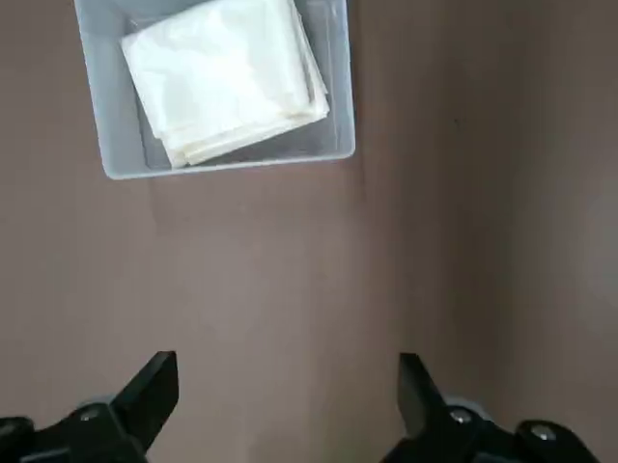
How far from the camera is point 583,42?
538 millimetres

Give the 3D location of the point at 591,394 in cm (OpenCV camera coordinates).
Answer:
(47.0, 26.5, 62.3)

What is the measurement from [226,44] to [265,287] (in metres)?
0.358

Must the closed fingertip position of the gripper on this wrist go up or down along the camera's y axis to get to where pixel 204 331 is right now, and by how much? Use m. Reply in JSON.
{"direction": "down", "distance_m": 0.104}

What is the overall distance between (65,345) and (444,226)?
2.123 ft

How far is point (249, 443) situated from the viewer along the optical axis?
0.642 metres

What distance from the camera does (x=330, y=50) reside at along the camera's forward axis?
0.551m

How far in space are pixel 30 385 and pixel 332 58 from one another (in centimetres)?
72.6

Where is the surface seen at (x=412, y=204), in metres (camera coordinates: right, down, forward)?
(0.157, -0.051, 0.576)

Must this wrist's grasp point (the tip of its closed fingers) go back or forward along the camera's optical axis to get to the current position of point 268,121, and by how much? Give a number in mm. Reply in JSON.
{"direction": "forward", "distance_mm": 368}

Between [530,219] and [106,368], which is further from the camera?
[106,368]

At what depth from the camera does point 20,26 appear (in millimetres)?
541

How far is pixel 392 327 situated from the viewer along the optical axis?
608 millimetres

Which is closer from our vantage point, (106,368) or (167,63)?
(167,63)

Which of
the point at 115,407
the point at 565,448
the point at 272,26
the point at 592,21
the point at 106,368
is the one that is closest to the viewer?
the point at 565,448

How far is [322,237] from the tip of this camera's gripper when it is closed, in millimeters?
434

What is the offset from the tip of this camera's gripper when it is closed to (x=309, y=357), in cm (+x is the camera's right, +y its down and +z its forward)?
(0.6, 14.8, 46.1)

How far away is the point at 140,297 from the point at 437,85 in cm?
56.6

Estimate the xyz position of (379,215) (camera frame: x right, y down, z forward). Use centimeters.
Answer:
(10.7, -3.3, 58.0)

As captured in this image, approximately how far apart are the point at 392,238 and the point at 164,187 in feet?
1.189

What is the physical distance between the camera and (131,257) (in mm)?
593

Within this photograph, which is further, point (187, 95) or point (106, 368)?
point (106, 368)

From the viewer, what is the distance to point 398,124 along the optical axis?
55.9 centimetres

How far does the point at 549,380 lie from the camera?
0.619 metres

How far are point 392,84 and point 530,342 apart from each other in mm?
469

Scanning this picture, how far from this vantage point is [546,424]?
90 millimetres

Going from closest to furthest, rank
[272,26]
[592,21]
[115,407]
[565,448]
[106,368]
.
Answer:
[565,448] < [115,407] < [272,26] < [592,21] < [106,368]
